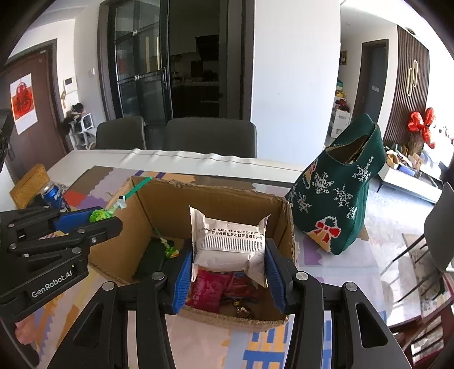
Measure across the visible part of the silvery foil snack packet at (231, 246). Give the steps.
Real size ≈ 4.4 cm
Edges: (192, 244), (264, 249)
Size in the image = √((264 - 192)² + (249 - 244)²) = 72 px
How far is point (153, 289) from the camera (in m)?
0.06
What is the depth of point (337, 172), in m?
0.23
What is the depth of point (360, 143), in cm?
22.2
